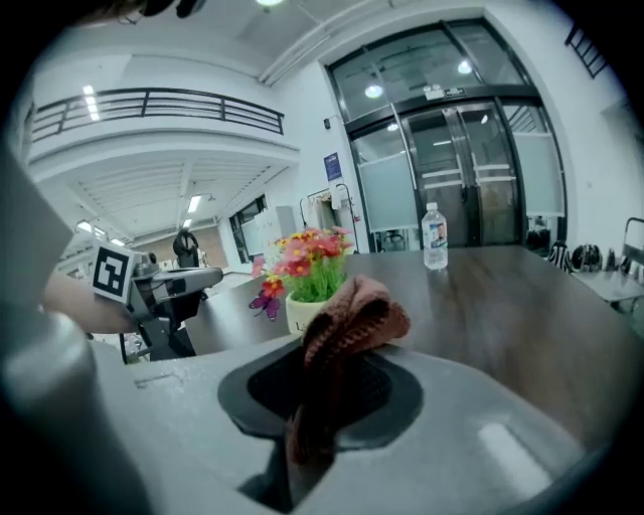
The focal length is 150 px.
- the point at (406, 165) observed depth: 200 centimeters
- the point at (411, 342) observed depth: 20 centimeters
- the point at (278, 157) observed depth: 235 centimeters
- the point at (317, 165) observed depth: 253 centimeters
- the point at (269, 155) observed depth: 221 centimeters
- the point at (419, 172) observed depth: 191 centimeters
